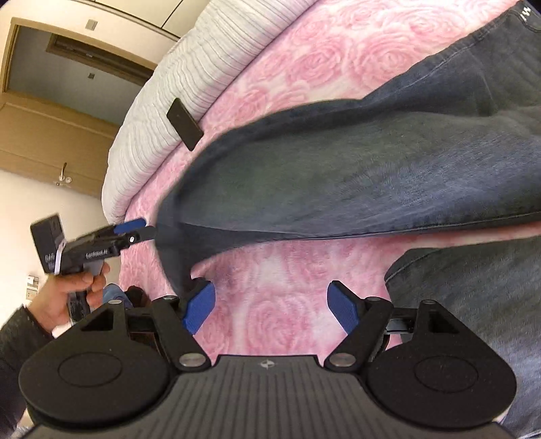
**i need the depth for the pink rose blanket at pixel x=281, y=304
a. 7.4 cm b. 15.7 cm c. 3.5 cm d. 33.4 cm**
d

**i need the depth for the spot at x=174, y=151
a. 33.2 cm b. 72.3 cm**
b

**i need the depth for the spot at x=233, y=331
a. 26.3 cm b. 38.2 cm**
b

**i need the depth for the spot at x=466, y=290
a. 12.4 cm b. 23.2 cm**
a

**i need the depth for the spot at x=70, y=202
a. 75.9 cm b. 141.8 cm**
b

